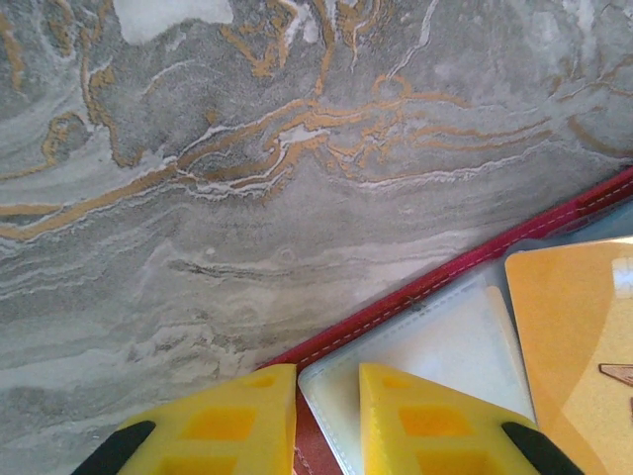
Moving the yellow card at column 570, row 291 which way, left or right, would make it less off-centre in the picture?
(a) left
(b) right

a

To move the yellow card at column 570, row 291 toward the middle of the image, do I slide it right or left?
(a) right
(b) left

b

